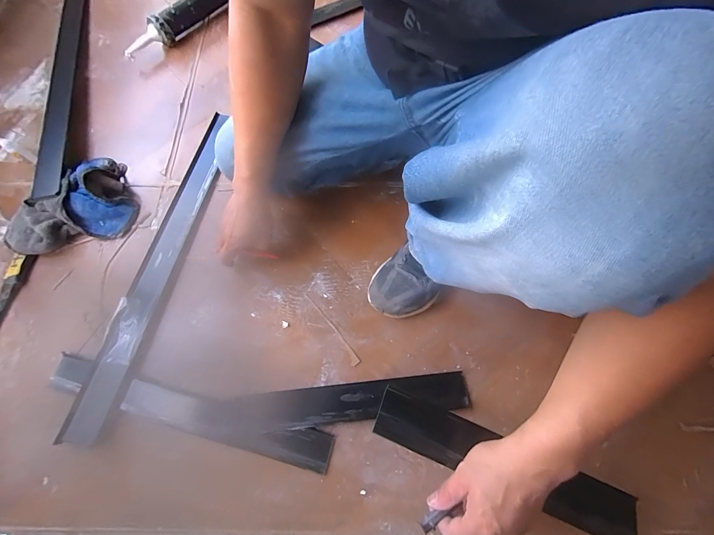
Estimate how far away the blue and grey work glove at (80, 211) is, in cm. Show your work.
Edges: (4, 242), (137, 197)
Physical span: about 27.6 cm
Span in pixels = sqrt((137 - 4)^2 + (242 - 197)^2) = 140 px
Focal length: about 310 px
Depth = focal length * physical span / span in pixels = 310 * 27.6 / 140 = 61.1 cm
